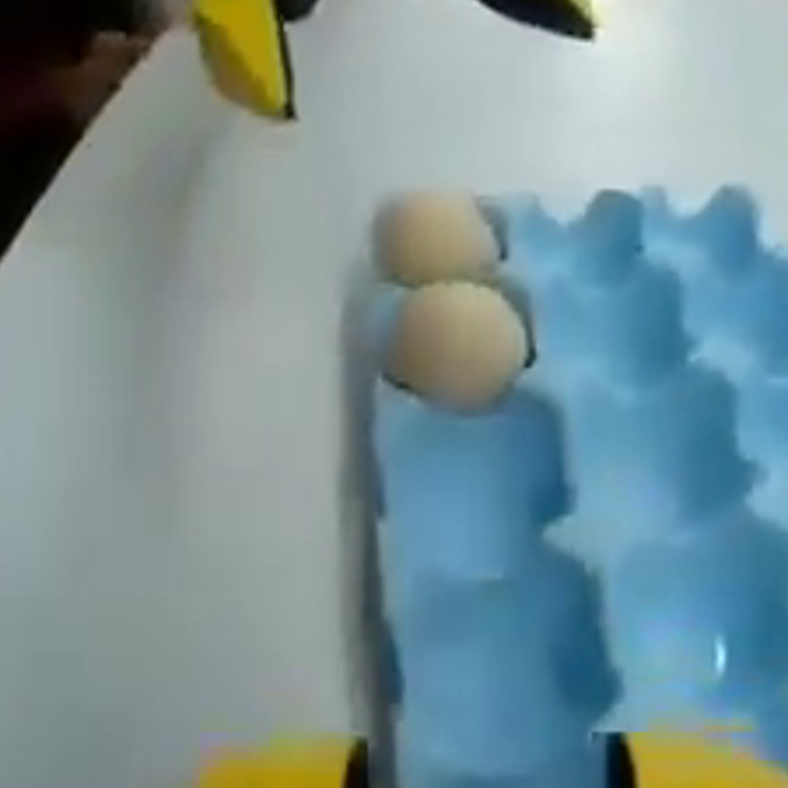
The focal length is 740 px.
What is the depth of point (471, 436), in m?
0.193
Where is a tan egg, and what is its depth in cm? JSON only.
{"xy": [460, 334], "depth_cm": 18.8}
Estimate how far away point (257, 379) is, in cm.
24.4
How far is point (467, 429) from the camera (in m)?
0.194
